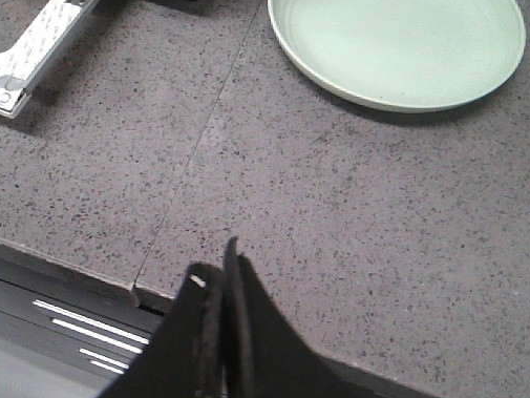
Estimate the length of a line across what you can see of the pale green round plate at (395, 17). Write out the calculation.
Real size ≈ 19.4 cm
Edges: (268, 7), (525, 35)
Size in the image = √((525 − 268)² + (35 − 7)²) = 259 px
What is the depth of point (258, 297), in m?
0.09
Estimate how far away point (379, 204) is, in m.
0.35
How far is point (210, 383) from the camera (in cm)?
7.2
